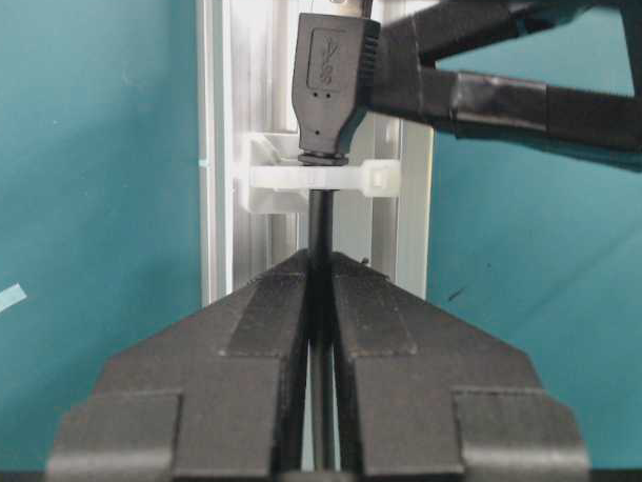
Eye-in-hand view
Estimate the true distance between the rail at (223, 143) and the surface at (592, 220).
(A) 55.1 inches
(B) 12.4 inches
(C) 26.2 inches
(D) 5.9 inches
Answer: D
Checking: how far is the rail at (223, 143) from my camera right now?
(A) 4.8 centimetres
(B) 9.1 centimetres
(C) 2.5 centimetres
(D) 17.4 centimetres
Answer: D
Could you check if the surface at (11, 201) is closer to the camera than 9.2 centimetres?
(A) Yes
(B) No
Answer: B
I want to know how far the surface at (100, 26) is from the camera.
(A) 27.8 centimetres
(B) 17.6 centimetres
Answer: B
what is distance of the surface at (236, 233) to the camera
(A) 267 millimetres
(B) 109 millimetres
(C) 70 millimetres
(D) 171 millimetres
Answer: D
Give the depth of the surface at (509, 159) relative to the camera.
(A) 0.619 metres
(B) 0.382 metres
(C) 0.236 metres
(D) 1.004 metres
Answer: C
